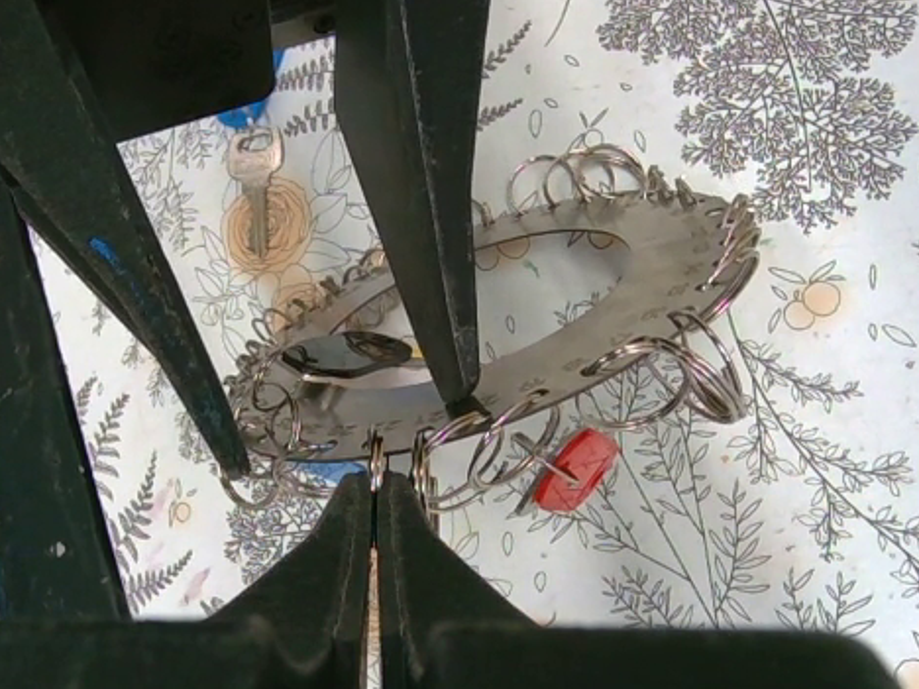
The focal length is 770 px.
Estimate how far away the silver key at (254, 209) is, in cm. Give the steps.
Actual size ≈ 5.2 cm
Opposite edges: (254, 128), (254, 254)
Size in the image = 254 - 128 = 126 px
Distance from the camera = focal length · actual size / size in the image = 770 · 5.2 / 126 = 31.8 cm
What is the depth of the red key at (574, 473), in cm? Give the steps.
Actual size ≈ 1.6 cm
Opposite edges: (555, 457), (594, 490)
Size in the image = √((594 - 555)² + (490 - 457)²) = 51 px
Distance from the camera = focal length · actual size / size in the image = 770 · 1.6 / 51 = 24.2 cm
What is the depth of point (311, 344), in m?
0.19
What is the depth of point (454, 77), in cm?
12.3
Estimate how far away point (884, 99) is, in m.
0.22
